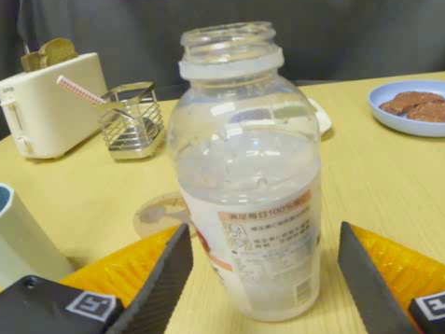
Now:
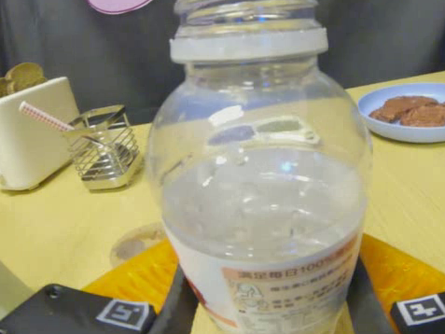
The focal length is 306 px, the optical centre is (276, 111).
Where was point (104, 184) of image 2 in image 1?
[129, 154]
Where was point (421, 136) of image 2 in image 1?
[424, 130]
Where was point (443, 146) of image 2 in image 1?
[444, 142]
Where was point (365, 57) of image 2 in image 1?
[383, 50]
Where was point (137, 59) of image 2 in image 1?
[165, 38]
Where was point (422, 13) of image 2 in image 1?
[441, 12]
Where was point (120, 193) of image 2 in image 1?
[144, 163]
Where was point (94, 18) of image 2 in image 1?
out of view
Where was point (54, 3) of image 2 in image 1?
out of view
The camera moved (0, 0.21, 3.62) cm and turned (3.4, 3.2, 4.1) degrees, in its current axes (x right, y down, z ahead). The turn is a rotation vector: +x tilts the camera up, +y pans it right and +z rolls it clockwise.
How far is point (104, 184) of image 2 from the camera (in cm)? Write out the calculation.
In image 1: (129, 154)
Lens distortion: too large to triangulate
Depth ≈ 33.1 cm
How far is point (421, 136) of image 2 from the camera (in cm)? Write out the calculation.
In image 1: (424, 130)
Lens distortion: too large to triangulate
Depth ≈ 31.2 cm
